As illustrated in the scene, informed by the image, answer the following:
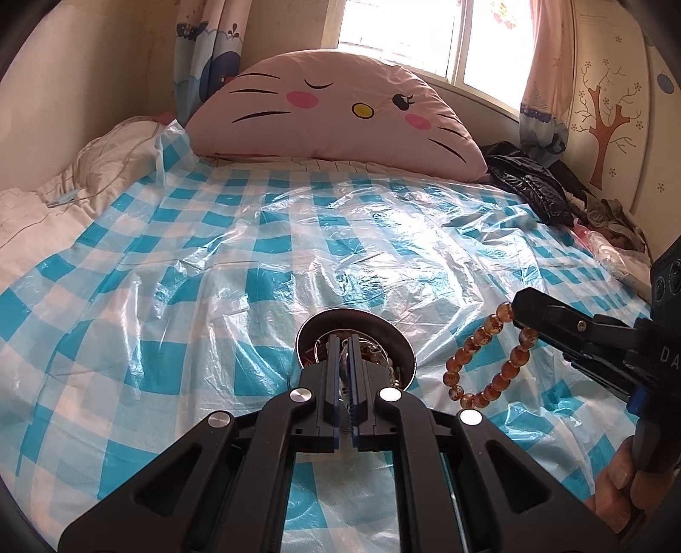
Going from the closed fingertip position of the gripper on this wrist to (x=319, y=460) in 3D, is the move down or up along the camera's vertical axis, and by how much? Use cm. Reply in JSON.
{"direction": "down", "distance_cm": 9.7}

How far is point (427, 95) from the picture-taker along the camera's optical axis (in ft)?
2.504

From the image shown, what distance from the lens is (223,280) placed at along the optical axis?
0.283 m

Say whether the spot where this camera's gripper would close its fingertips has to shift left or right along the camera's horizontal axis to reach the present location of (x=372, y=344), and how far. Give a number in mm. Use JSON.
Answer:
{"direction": "right", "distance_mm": 31}

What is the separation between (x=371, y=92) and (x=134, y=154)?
0.731 meters

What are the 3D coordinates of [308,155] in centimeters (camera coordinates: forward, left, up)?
(78.1, 9.5, 39.3)

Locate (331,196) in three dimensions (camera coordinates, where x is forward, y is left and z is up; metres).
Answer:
(0.609, 0.017, 0.194)

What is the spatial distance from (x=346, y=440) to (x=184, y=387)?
138mm

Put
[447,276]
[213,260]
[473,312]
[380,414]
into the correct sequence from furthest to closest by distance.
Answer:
[447,276], [213,260], [473,312], [380,414]

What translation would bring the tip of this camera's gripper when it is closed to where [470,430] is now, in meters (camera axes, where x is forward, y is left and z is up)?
(-0.072, -0.038, -0.009)

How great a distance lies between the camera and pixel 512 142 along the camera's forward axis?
3.391 ft

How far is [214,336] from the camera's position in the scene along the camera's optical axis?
0.218m

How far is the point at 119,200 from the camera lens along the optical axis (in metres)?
0.345

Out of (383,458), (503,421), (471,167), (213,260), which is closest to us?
(383,458)

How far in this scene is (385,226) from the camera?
0.498 meters

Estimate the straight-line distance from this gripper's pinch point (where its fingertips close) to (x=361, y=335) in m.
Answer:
0.109

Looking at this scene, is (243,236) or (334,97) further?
(334,97)

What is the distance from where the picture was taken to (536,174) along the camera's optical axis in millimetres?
804

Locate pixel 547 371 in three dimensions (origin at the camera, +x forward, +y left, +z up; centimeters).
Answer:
(22.9, -25.5, -11.6)

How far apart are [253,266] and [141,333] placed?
0.520 feet

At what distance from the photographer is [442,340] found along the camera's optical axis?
26.1 cm

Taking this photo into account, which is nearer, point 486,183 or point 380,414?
point 380,414

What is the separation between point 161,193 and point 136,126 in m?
0.351

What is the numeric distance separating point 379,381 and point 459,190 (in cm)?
82.1

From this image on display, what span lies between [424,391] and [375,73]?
94.4cm

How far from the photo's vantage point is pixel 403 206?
23.18 inches

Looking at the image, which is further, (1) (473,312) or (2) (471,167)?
(2) (471,167)
